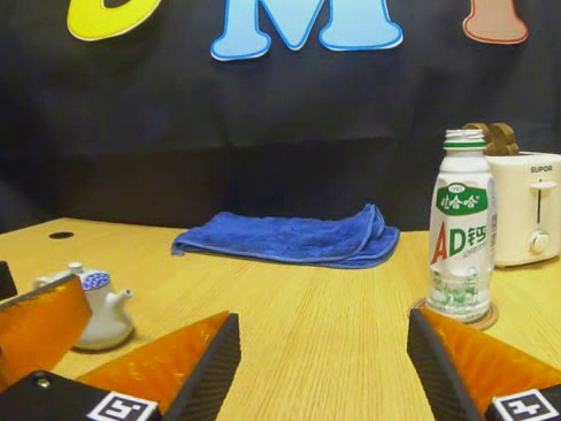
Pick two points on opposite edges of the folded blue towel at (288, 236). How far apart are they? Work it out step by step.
Physical size: about 35.6 cm
Opposite edges: (177, 236), (398, 236)
Size in pixels = 398 - 177 = 221 px
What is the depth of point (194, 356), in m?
0.10
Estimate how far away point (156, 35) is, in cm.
63.4
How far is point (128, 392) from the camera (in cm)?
7.4
